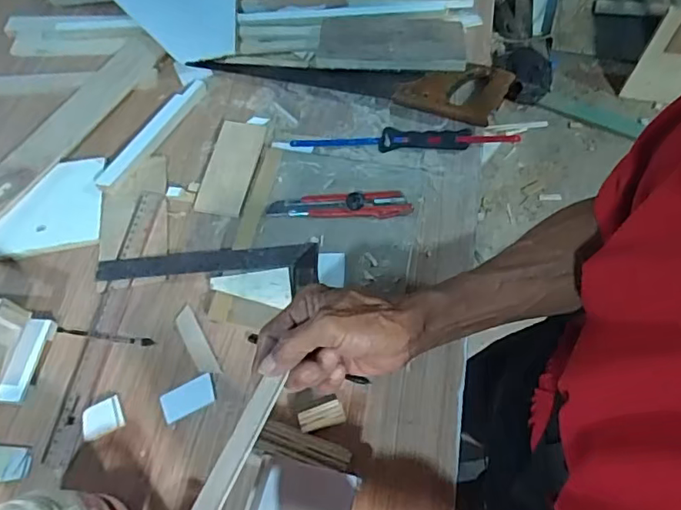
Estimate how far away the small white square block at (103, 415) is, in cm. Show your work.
Opposite edges: (81, 430), (123, 410)
Real size across the line of sight ≈ 4.7 cm
Apparent size = √((123 − 81)² + (430 − 410)²) = 47 px
Focal length ≈ 540 px
Depth = focal length × real size / apparent size = 540 × 4.7 / 47 = 54.0 cm
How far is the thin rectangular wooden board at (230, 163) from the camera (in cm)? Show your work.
Opposite edges: (247, 122), (214, 215)
Real size across the line of sight ≈ 12.8 cm
Apparent size = √((247 − 214)² + (215 − 122)²) = 99 px
Depth = focal length × real size / apparent size = 540 × 12.8 / 99 = 69.8 cm
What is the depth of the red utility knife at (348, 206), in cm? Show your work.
Opposite edges: (266, 208), (413, 205)
Real size across the line of sight ≈ 17.9 cm
Apparent size = √((413 − 266)² + (208 − 205)²) = 147 px
Depth = focal length × real size / apparent size = 540 × 17.9 / 147 = 65.8 cm
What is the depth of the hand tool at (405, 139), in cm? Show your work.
Opposite edges: (288, 144), (520, 135)
Real size across the line of sight ≈ 31.3 cm
Apparent size = √((520 − 288)² + (144 − 135)²) = 232 px
Depth = focal length × real size / apparent size = 540 × 31.3 / 232 = 72.9 cm
